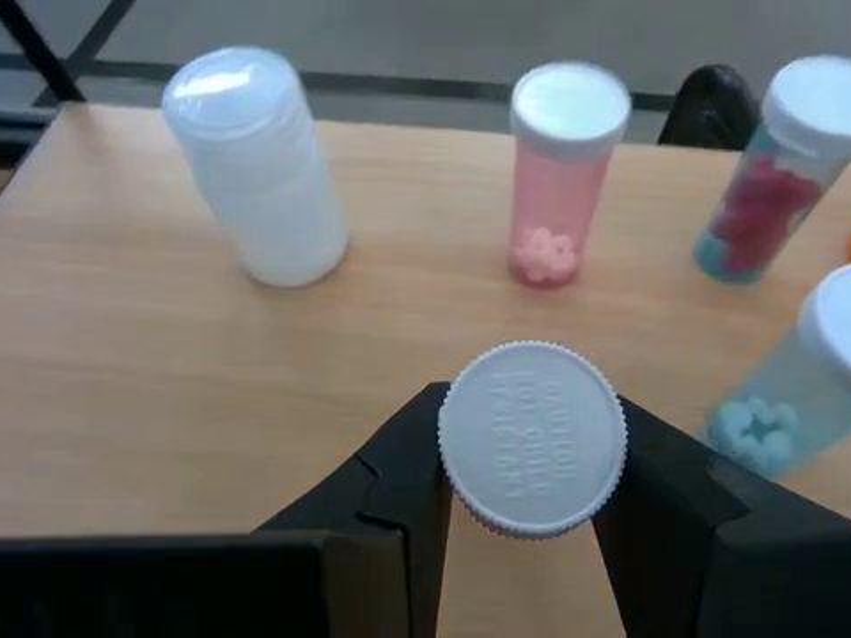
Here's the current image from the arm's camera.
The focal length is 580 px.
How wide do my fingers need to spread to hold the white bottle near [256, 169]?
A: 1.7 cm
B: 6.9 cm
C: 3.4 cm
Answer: C
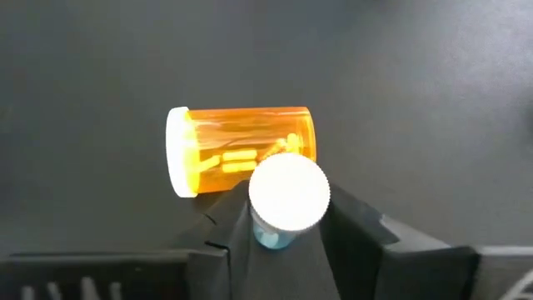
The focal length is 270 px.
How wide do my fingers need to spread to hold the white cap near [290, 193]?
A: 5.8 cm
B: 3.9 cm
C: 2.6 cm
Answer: C
